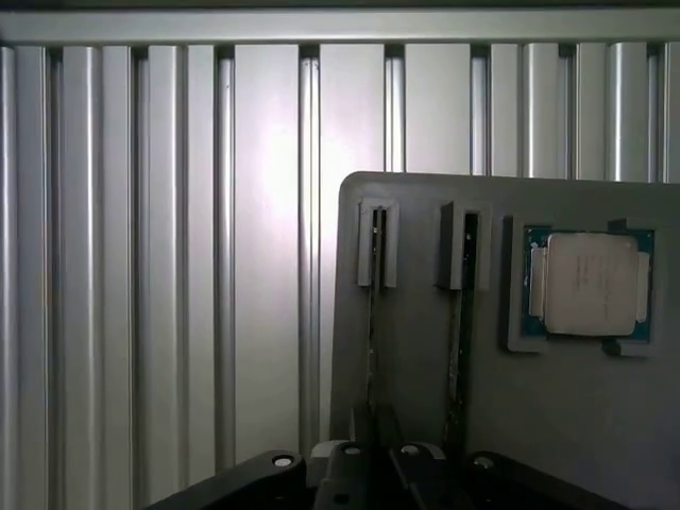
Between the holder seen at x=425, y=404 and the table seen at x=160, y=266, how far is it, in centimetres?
13.6 centimetres
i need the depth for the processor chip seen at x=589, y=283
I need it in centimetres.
17.1 centimetres
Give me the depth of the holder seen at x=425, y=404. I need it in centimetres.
18.5 centimetres
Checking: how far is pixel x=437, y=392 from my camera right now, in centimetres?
18.5 centimetres
